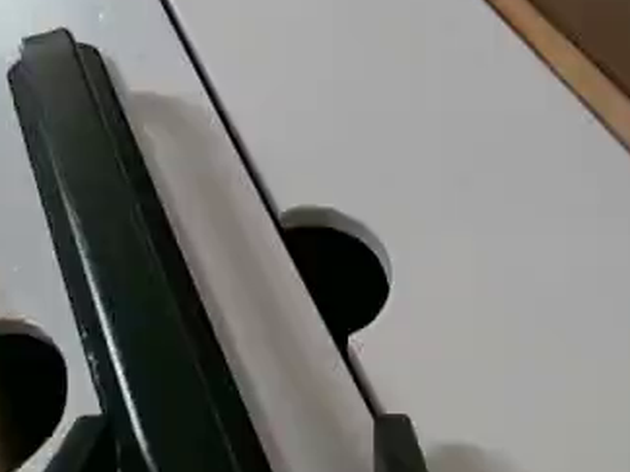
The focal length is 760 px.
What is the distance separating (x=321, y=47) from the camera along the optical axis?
23.9cm

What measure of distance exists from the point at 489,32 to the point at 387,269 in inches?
3.84

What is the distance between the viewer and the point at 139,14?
248 millimetres

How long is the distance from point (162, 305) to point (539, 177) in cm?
11.3

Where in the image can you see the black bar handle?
[121,292]

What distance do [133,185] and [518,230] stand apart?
0.324 feet

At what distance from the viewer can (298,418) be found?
168 mm

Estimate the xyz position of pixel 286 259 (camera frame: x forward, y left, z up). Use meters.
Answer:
(0.193, 0.007, -0.006)

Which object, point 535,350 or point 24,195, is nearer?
point 535,350

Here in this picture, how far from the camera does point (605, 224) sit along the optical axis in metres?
0.200

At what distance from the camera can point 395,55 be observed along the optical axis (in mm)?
236

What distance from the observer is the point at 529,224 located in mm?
200

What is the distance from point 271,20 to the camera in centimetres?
24.6

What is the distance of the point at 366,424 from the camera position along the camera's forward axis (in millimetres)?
168

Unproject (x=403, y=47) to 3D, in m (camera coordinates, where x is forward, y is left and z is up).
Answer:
(0.239, -0.028, 0.061)

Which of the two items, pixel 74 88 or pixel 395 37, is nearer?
pixel 74 88

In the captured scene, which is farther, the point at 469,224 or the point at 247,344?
the point at 469,224

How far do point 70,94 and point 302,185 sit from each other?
0.215ft
